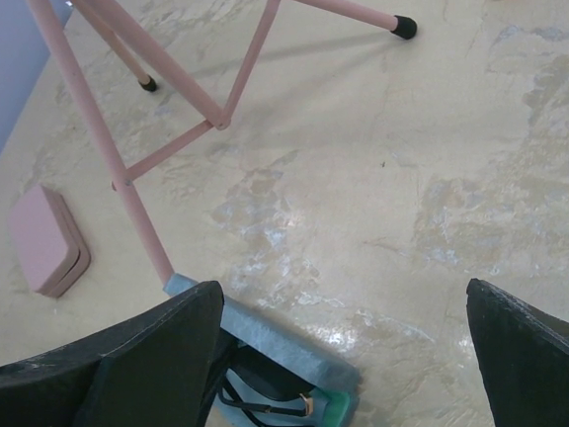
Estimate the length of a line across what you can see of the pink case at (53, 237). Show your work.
Actual span ≈ 7.8 cm
Endpoints: (17, 255), (76, 226)
Span in the image = √((76 - 17)² + (255 - 226)²) = 66 px
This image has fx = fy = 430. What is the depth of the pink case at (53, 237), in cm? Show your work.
Distance from the camera = focal length · actual span / span in the image = 430 · 7.8 / 66 = 50.8 cm
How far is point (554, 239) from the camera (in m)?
0.318
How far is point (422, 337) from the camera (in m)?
0.328
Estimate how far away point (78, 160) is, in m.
0.600
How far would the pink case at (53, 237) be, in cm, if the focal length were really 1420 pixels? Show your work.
Distance from the camera = focal length · actual span / span in the image = 1420 · 7.8 / 66 = 167.8 cm
